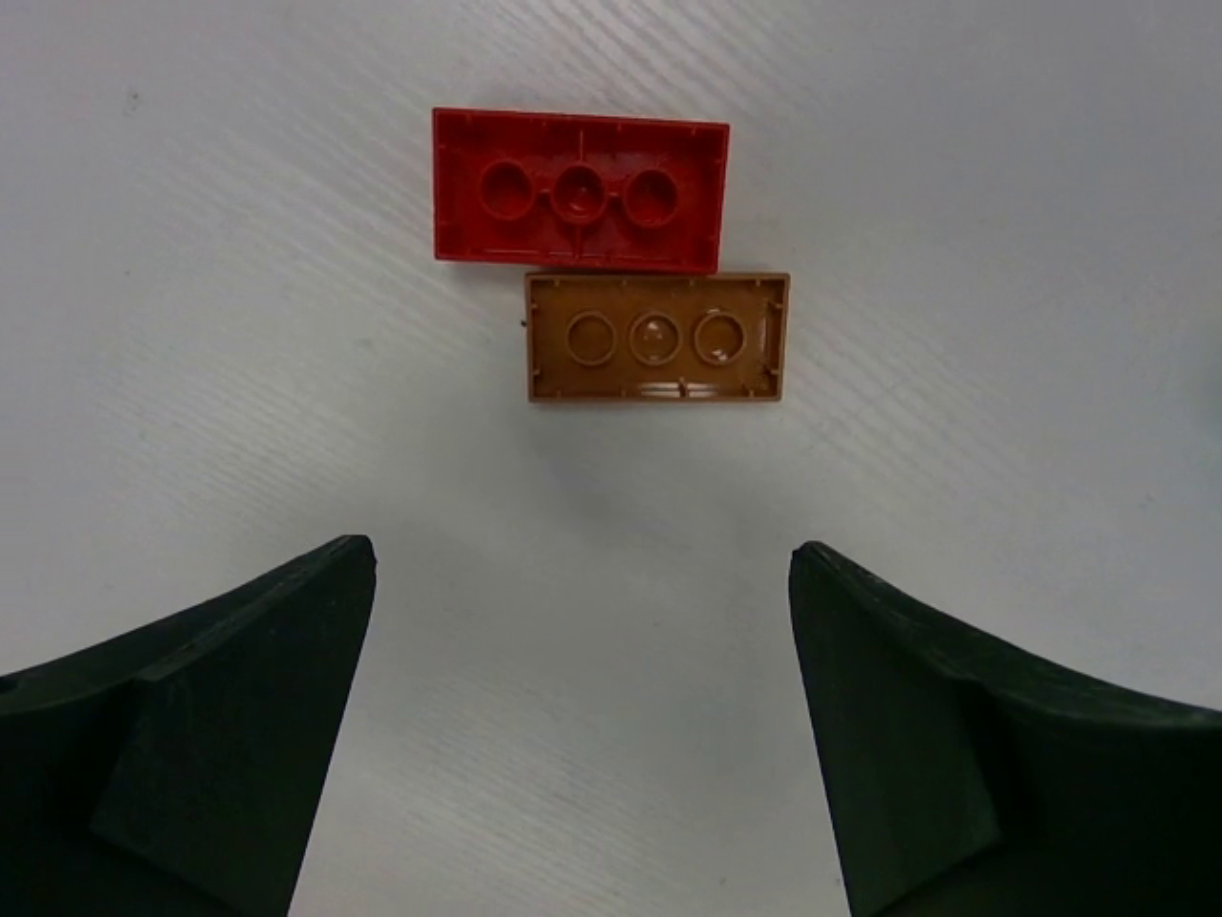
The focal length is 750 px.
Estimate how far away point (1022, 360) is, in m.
0.20
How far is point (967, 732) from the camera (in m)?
0.07
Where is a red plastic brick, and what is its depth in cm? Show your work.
Position in the image: (531, 190)
Edges: (434, 183), (720, 199)
Apparent span = √((720 − 434)² + (199 − 183)²) = 286 px
Actual span ≈ 6.2 cm
Distance from the camera = focal length × actual span ÷ apparent span = 750 × 6.2 ÷ 286 = 16.3 cm
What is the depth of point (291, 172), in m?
0.18
